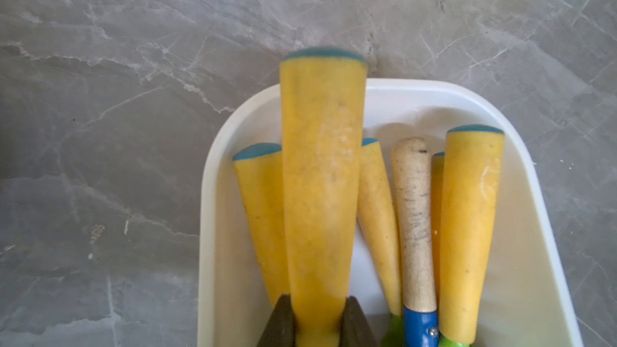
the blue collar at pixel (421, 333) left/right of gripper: right
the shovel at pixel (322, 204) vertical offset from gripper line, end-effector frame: up: 2 in
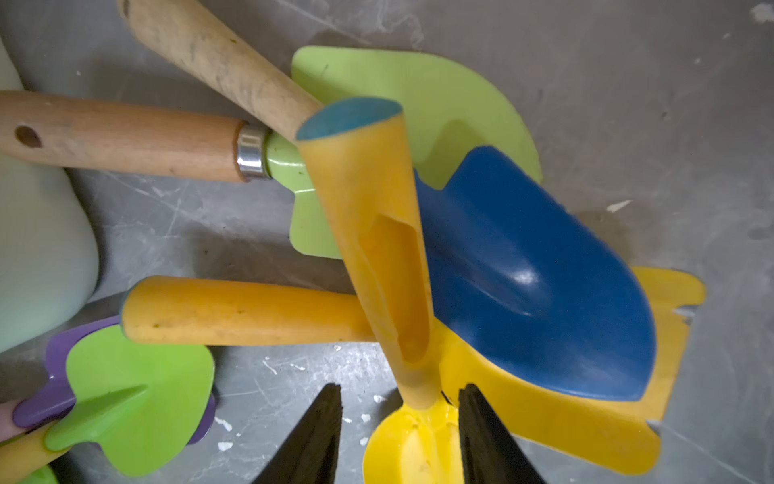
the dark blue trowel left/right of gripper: right
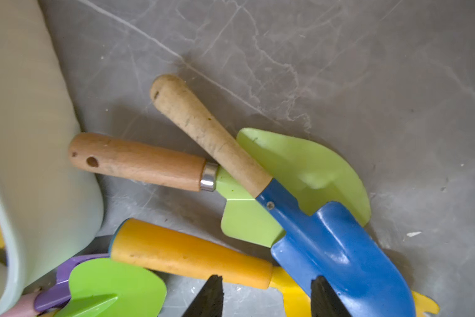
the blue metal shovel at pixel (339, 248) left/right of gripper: right
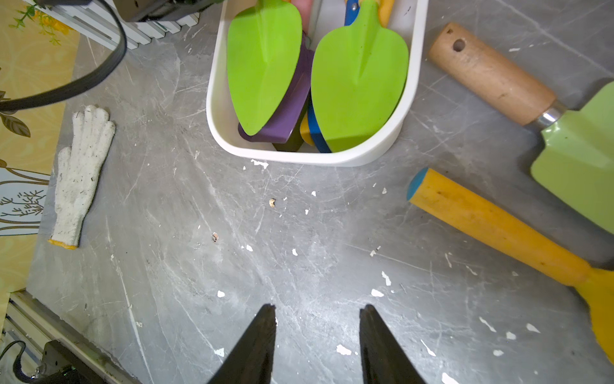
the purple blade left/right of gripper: left
